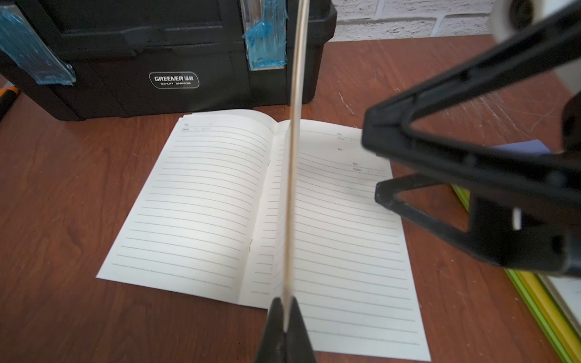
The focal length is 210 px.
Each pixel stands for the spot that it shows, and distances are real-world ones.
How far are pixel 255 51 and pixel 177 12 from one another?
8.4 cm

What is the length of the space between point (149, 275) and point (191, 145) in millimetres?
158

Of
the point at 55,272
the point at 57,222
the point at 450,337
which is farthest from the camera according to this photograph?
the point at 57,222

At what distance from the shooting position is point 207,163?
0.877 ft

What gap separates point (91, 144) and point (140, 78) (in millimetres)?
122

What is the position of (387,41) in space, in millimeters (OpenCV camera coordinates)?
(202, -272, 447)

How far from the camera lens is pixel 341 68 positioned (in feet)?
1.301

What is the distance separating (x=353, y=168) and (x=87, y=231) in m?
0.316

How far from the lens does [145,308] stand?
188mm

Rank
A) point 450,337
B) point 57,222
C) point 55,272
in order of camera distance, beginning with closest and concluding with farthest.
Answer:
point 450,337 → point 55,272 → point 57,222

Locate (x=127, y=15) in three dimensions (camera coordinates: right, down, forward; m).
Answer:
(-0.164, -0.157, 0.210)

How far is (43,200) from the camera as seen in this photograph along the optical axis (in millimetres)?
246

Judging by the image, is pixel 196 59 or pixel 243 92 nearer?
pixel 196 59

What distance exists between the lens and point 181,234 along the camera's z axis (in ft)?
0.721

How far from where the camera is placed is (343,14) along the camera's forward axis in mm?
455

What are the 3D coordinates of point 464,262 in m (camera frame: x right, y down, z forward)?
(0.175, 0.077, 0.213)

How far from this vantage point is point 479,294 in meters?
0.199

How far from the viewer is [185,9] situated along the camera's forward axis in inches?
8.48

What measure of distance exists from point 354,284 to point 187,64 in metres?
0.302

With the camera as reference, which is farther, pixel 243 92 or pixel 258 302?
pixel 243 92

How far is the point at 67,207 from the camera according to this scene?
241mm

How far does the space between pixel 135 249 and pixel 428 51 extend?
575mm

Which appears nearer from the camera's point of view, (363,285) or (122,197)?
(363,285)
